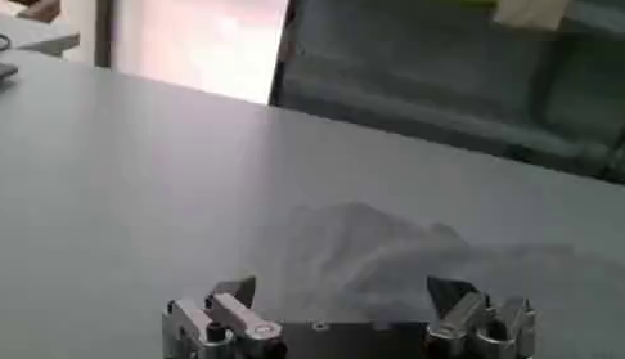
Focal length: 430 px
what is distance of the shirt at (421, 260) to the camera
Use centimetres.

About 30.3cm

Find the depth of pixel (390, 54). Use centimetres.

About 146.2cm

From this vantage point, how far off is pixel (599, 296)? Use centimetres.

About 32.5cm

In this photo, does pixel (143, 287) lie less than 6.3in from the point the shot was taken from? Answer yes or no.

No

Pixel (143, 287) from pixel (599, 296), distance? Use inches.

About 13.1in

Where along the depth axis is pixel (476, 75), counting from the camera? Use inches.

About 59.1in

